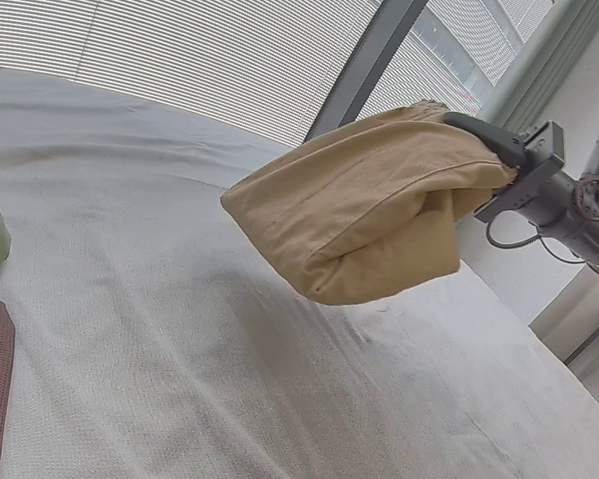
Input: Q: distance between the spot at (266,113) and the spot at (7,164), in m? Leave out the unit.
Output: 1.195
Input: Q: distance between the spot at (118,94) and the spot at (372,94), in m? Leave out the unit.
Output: 1.043
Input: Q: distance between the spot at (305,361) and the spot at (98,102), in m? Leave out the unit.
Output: 0.822
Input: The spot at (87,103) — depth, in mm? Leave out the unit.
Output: 735
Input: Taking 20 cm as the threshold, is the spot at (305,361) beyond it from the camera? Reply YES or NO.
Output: YES.
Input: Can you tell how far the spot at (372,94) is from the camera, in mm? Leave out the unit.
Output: 1527
